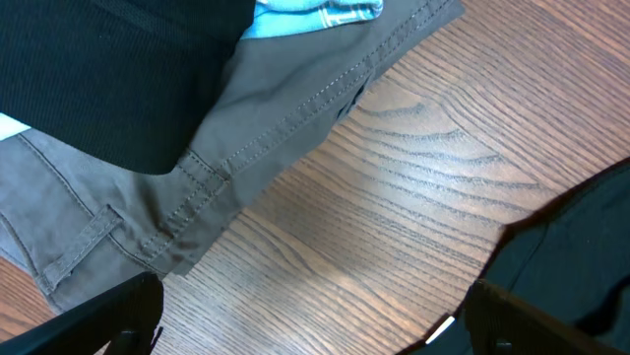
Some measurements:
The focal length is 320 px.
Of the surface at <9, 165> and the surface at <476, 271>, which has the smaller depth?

surface at <9, 165>

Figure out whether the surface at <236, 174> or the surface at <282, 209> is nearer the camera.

surface at <236, 174>

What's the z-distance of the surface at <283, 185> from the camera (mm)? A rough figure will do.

218

